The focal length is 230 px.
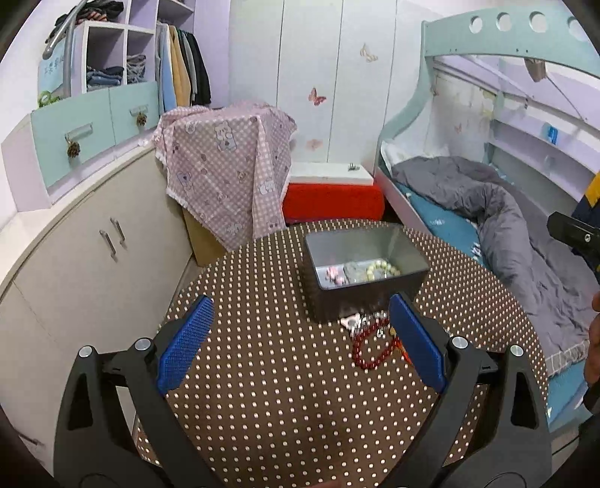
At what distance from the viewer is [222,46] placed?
1.069 metres

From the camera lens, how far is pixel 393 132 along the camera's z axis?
4.944 ft

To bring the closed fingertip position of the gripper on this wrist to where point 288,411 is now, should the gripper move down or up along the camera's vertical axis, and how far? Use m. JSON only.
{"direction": "down", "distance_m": 0.133}

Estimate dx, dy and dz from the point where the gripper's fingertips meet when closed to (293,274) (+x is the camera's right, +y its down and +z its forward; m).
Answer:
(-0.011, 0.024, 0.192)

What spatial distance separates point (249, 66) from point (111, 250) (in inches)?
53.79

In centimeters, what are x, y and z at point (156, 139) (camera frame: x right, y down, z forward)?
(-60.1, -38.4, 76.9)

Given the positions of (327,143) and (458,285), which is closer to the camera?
(458,285)

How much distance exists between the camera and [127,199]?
2.088ft

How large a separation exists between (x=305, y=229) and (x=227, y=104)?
52.10 inches

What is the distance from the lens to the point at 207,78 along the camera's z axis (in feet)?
3.700

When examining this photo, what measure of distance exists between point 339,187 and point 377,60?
38.27 inches

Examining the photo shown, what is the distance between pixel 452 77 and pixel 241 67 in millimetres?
1588

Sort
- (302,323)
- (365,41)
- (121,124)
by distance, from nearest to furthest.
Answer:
(302,323), (121,124), (365,41)

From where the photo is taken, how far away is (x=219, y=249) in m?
1.181

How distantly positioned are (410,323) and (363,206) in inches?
58.15

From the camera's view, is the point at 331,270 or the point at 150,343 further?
the point at 331,270

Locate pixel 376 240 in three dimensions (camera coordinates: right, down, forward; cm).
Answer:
(10.8, 1.2, 32.1)

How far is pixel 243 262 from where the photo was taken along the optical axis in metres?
0.337

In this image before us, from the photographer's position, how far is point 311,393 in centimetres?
18.6

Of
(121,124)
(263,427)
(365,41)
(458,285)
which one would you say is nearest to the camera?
(263,427)

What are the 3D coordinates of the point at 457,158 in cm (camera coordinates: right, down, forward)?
(111.8, -52.5, 132.4)

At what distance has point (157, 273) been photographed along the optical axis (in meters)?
0.855

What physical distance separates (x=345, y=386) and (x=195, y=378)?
0.506 feet

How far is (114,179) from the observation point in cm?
55.7

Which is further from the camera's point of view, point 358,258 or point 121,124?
point 121,124

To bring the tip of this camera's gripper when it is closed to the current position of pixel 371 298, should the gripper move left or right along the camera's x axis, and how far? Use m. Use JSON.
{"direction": "right", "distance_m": 0.079}

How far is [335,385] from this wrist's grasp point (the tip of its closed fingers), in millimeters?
139
